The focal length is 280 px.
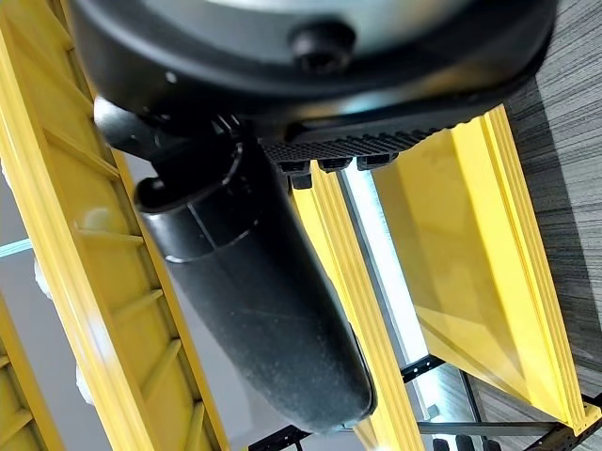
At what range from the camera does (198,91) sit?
0.05 m

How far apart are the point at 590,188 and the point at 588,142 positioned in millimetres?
95

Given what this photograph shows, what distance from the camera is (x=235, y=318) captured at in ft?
0.22

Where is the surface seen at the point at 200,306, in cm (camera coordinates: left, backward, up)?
(2.3, -6.6, -1.7)

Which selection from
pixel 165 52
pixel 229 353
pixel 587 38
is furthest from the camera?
pixel 587 38

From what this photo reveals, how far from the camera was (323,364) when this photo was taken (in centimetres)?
7.7

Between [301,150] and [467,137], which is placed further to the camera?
[467,137]

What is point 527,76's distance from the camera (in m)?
0.05

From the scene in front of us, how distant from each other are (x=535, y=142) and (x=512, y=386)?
0.59 meters

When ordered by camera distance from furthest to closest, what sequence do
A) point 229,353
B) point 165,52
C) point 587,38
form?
point 587,38
point 229,353
point 165,52

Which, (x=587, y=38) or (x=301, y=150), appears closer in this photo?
(x=301, y=150)

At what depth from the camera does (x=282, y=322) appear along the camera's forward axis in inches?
2.65

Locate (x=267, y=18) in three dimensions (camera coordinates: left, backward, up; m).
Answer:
(0.005, -0.041, 0.032)

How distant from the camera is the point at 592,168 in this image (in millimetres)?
572

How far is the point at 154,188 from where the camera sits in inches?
2.39

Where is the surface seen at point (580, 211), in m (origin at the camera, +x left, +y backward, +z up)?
(-0.612, -0.611, 0.050)

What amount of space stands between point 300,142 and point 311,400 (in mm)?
73

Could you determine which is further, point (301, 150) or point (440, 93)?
point (301, 150)

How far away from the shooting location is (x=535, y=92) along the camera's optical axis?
0.63 metres

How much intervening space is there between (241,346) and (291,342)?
0.041ft

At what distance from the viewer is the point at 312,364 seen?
2.97 inches

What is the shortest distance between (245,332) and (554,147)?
83.4 centimetres

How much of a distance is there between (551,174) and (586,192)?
79 mm
